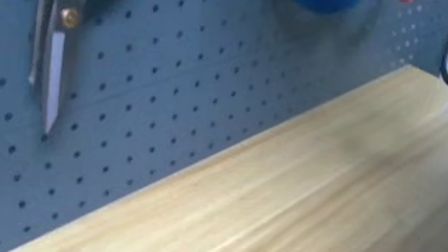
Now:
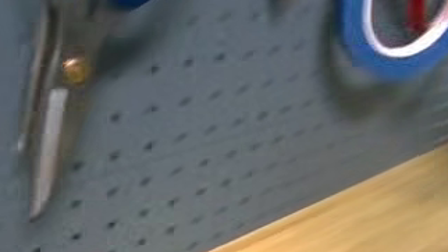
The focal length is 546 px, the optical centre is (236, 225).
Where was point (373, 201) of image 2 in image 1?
[326, 121]
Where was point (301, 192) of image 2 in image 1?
[261, 116]
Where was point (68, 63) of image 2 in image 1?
[64, 13]
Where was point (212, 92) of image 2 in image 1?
[176, 31]
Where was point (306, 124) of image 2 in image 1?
[260, 56]
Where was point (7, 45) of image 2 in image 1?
[15, 1]
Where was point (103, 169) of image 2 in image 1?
[94, 98]
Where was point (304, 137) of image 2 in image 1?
[259, 67]
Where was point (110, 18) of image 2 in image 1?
out of view
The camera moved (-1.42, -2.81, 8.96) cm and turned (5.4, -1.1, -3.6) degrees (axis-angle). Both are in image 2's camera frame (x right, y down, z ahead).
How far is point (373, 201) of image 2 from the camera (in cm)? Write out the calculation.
Same point in image 1: (326, 121)
Lens distortion: small
Corrected for the turn = (326, 121) rotated by (-5.4, 1.1, 3.6) degrees = (340, 179)
Parallax in x = 340 - 373 = -33 px
Pixels from centre = 340 - 236 = 104 px
Depth = (focal length * move right - pixels from centre * move ahead) / parallax = (546 * (-1.42) - 104 * 8.96) / (-33) = (-775.32 - 931.84) / (-33) = -1707.16 / (-33) = 51.7 cm
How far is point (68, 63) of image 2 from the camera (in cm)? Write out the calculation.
Same point in image 1: (64, 13)
Lens distortion: small
Corrected for the turn = (64, 13) rotated by (-5.4, 1.1, 3.6) degrees = (92, 62)
Parallax in x = 92 - 68 = 24 px
Pixels from centre = 92 - 236 = -144 px
Depth = (focal length * move right - pixels from centre * move ahead) / parallax = (546 * (-1.42) - (-144) * 8.96) / 24 = (-775.32 - (-1290.24)) / 24 = 514.92 / 24 = 21.5 cm
